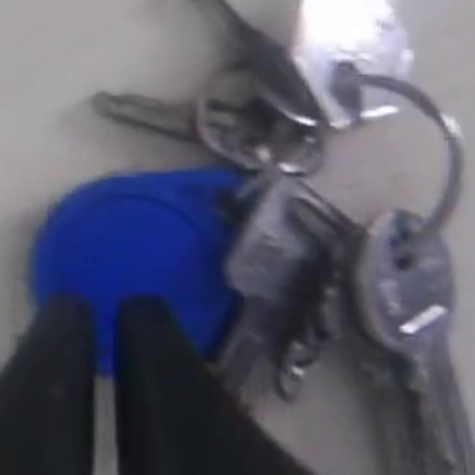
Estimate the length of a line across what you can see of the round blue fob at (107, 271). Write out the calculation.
Actual size: about 3.0 cm
Endpoints: (27, 271), (226, 271)
Size in the image = 226 - 27 = 199 px
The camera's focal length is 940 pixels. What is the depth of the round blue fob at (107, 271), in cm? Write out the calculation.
Distance = focal length * actual size / size in the image = 940 * 3.0 / 199 = 14.2 cm
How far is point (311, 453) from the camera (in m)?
0.15
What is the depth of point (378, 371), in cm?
15.2
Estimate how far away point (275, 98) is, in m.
0.15
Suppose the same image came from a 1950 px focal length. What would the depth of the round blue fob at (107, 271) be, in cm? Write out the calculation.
Distance = focal length * actual size / size in the image = 1950 * 3.0 / 199 = 29.4 cm
